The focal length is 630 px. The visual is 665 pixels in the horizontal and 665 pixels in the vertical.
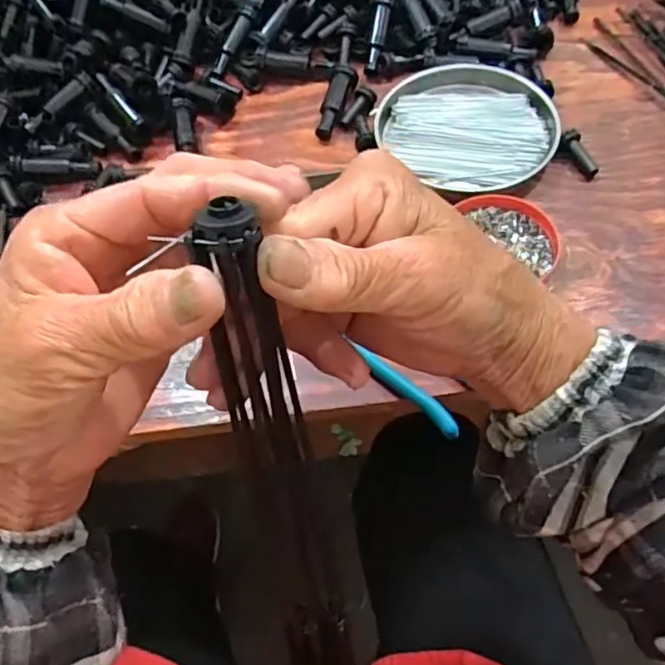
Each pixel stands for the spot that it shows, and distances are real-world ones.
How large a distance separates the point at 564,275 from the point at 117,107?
372 mm

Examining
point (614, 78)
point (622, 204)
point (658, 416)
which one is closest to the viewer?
point (658, 416)

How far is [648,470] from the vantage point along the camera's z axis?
22.7 cm

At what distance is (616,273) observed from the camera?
42.4 cm

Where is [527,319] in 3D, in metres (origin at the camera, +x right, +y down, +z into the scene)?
(0.073, -0.005, 0.236)

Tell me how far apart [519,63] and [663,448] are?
0.393 m

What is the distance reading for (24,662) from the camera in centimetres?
20.5

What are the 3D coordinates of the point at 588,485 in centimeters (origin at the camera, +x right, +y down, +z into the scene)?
(9.7, 5.8, 24.0)

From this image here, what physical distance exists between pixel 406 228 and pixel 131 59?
43.1cm

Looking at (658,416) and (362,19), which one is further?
(362,19)

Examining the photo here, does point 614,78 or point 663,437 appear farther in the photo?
point 614,78

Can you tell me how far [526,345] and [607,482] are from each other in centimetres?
5.9

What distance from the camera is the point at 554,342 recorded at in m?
0.241

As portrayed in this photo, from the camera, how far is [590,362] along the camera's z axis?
0.241 metres

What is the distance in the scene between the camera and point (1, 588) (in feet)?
0.684

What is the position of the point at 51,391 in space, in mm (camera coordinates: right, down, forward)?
(-84, 17, 188)

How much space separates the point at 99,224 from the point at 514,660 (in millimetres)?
417

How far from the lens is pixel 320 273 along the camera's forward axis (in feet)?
0.642

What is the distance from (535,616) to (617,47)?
46.3 centimetres

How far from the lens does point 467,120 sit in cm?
49.9

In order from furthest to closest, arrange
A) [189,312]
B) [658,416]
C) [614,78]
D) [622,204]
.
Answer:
1. [614,78]
2. [622,204]
3. [658,416]
4. [189,312]

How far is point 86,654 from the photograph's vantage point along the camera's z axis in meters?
0.237

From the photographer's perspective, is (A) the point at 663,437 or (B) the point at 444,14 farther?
(B) the point at 444,14
